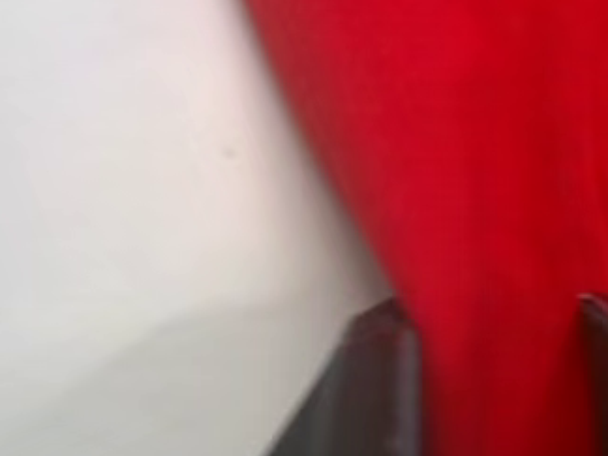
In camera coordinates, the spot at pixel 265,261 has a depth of 4 inches.
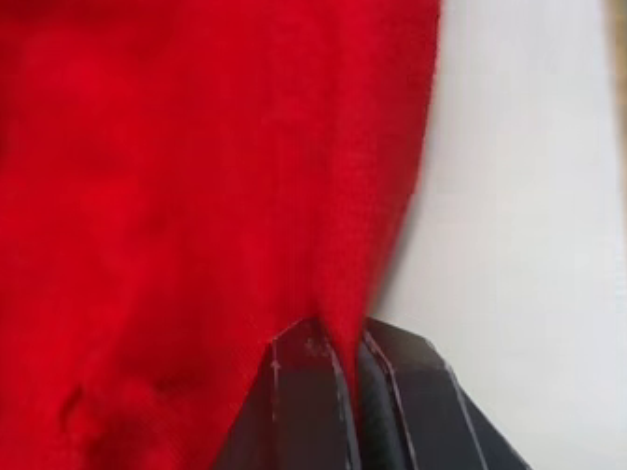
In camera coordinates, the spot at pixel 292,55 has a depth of 4 inches.
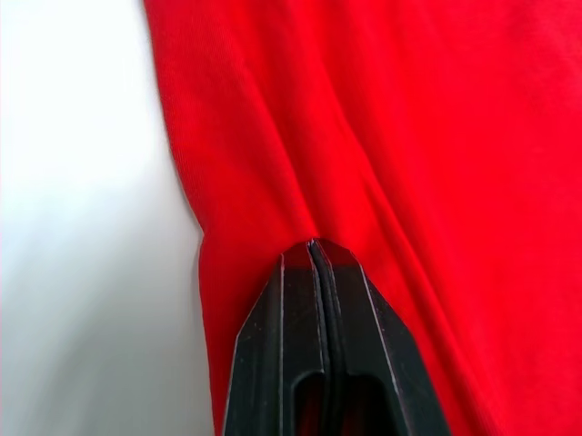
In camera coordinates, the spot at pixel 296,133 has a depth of 4 inches.
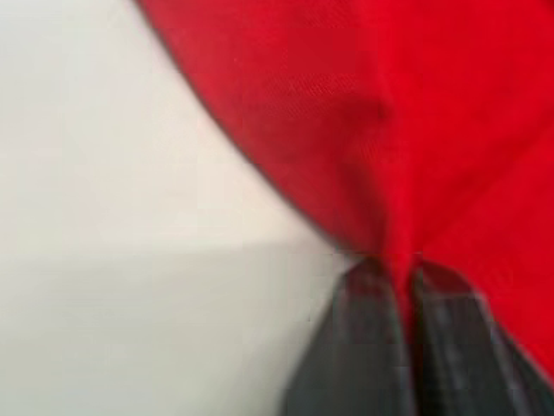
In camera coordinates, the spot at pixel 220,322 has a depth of 4 inches.
